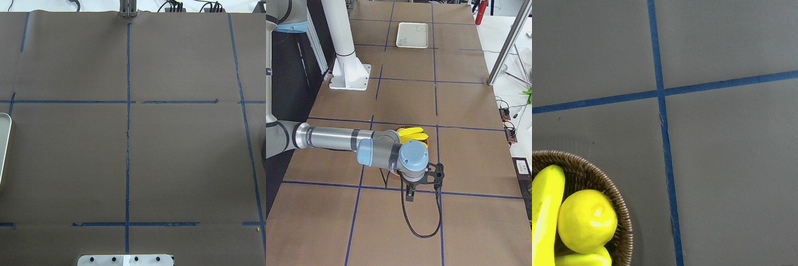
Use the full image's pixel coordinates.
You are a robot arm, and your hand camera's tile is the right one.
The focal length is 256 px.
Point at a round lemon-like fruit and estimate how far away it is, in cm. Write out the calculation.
Position in the image: (587, 220)
Endpoints: (570, 195), (602, 246)
Span in the image = sqrt((602 - 570)^2 + (246 - 195)^2) = 60 px
Physical span ≈ 7.3 cm
Distance from the camera = focal length * physical span / span in the image = 256 * 7.3 / 60 = 31.1 cm
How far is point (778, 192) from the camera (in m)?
0.350
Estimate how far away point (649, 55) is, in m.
0.371
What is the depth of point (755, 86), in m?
0.353
